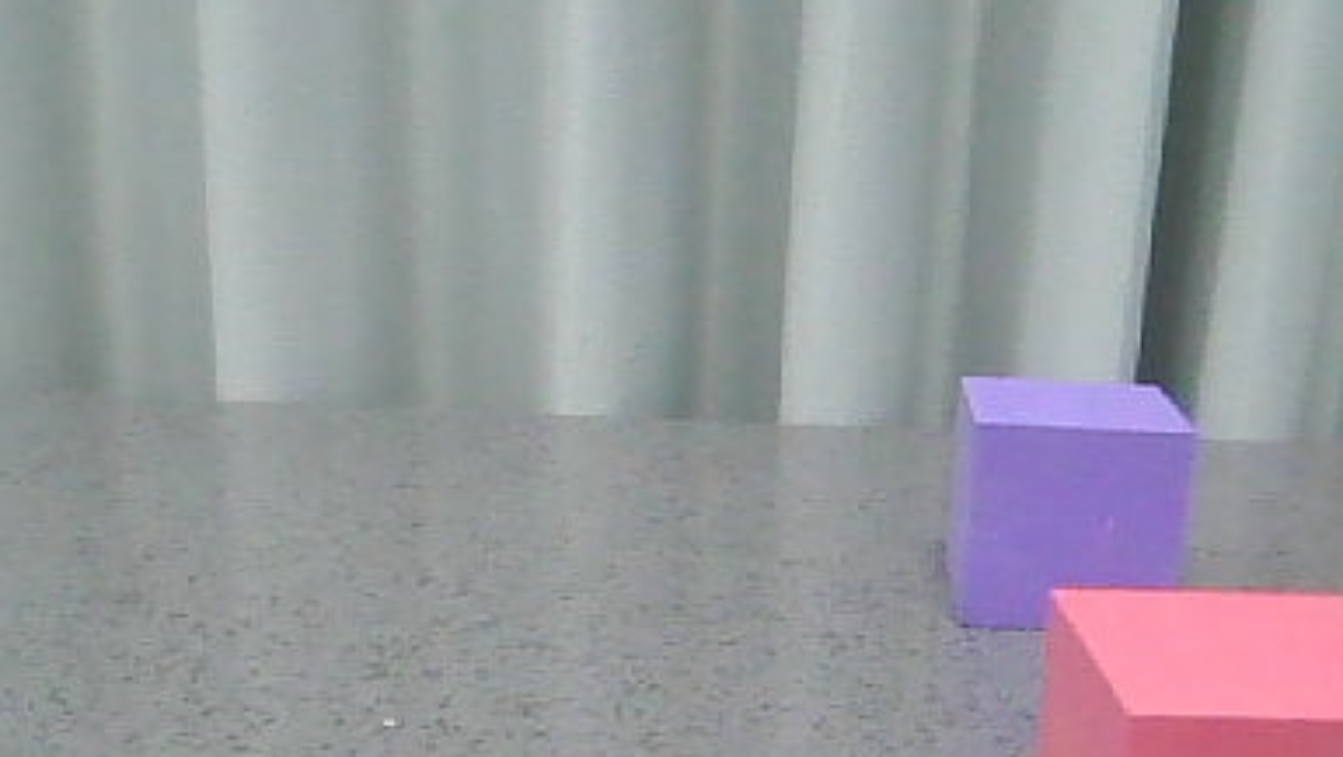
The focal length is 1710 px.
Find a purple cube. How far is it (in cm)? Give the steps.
Position in the image: (1072, 472)
Opposite edges: (952, 499), (1189, 512)
Size in the image = sqrt((1189 - 952)^2 + (512 - 499)^2) = 237 px
Real size: about 6.6 cm
Distance = focal length * real size / size in the image = 1710 * 6.6 / 237 = 47.6 cm
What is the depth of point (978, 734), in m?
0.42
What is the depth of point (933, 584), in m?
0.52
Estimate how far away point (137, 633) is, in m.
0.46
